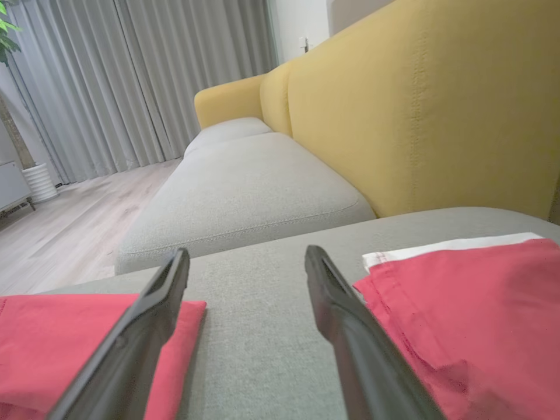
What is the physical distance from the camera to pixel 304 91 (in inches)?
44.25

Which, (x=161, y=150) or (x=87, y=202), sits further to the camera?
(x=161, y=150)

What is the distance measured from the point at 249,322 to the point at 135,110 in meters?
3.642

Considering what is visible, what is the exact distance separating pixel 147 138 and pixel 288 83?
2524mm

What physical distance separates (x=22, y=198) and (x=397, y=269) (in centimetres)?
313.2

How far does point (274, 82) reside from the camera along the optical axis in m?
1.718

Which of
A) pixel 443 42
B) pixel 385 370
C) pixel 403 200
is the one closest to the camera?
pixel 385 370

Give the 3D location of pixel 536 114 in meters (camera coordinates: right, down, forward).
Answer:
(0.402, -0.150, 0.497)

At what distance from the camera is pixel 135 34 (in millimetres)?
2995

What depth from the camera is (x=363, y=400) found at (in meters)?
0.060

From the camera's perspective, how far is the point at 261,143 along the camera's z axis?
3.929 ft

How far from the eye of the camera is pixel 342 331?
0.074m

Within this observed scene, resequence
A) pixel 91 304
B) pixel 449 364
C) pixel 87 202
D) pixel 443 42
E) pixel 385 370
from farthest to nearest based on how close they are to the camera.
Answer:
pixel 87 202 → pixel 443 42 → pixel 91 304 → pixel 449 364 → pixel 385 370

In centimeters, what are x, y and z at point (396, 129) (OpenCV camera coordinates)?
(19.7, -13.6, 53.1)

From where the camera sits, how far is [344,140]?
30.05 inches

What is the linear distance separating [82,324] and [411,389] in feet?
0.813

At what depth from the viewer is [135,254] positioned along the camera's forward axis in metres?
0.539

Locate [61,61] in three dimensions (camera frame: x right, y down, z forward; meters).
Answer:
(-2.387, -1.646, 2.946)

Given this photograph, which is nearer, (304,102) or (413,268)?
(413,268)

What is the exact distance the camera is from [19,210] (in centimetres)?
252.2

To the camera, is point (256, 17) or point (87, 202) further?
point (256, 17)

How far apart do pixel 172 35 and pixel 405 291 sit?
3644 millimetres

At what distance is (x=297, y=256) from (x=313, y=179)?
36.1 cm
